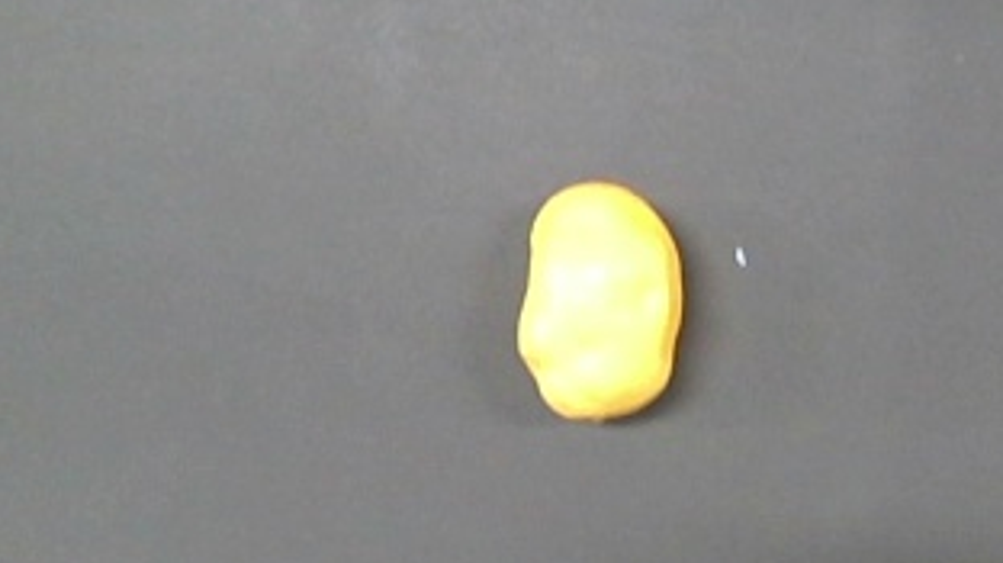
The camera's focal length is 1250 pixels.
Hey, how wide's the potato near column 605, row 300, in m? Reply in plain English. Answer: For the potato near column 605, row 300, the width is 0.065 m.
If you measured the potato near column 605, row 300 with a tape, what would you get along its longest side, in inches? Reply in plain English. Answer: The estimate for the length of the potato near column 605, row 300 is 3.7 in.
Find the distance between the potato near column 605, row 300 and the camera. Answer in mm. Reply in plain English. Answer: The potato near column 605, row 300 lies at roughly 494 mm from the camera.
